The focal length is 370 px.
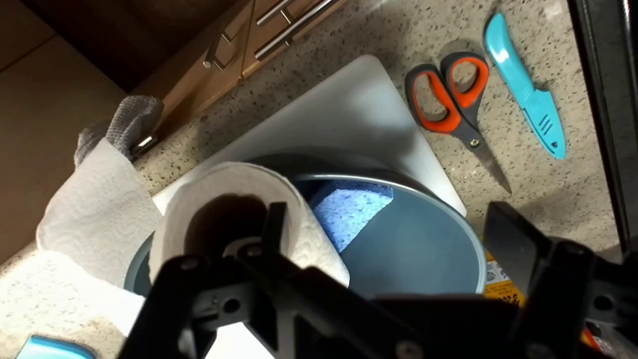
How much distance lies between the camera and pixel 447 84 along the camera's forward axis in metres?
0.32

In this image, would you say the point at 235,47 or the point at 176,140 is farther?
the point at 235,47

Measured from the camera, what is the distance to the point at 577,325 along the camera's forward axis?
0.08 metres

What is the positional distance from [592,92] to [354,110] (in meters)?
0.24

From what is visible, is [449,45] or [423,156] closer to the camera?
[449,45]

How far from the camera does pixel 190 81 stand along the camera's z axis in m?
0.64

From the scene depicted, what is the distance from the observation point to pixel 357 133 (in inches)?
13.94

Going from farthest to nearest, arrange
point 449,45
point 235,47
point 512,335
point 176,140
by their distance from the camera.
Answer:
point 235,47, point 176,140, point 449,45, point 512,335

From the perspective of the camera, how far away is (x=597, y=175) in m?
0.43

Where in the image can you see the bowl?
(423, 249)

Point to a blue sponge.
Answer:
(351, 211)

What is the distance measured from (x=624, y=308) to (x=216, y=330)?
0.411 ft

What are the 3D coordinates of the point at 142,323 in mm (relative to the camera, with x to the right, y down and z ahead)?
(-41, 33, 85)

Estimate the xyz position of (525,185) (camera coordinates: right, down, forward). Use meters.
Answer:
(0.240, 0.006, 0.429)

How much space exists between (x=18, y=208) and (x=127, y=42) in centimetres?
61.7

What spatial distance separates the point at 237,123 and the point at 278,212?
0.22 metres

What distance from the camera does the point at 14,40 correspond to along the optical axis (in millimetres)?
831

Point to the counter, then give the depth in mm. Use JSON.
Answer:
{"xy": [549, 185], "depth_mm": 434}

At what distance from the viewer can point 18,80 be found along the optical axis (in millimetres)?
785

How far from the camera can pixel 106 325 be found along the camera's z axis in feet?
1.70
